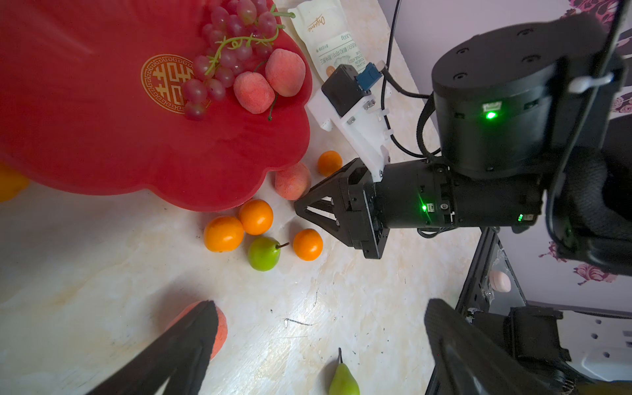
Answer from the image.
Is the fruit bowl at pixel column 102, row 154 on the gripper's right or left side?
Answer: Hmm, left.
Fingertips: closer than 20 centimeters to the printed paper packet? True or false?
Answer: False
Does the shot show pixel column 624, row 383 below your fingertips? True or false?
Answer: True.
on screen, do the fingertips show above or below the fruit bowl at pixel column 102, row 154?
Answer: In the photo, the fingertips are below the fruit bowl at pixel column 102, row 154.
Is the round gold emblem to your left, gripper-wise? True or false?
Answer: True
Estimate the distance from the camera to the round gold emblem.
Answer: The camera is 21.1 centimeters from the round gold emblem.
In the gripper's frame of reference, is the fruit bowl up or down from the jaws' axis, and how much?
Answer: 3.7 centimeters up relative to the gripper axis.
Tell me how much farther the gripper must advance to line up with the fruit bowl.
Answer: 9.2 centimeters ahead.
